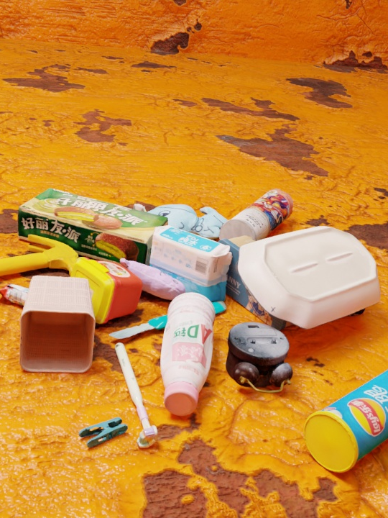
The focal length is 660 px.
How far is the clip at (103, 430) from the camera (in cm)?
74.5
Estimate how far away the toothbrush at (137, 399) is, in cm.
81.5
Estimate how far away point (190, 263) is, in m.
1.020
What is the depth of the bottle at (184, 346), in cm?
86.1
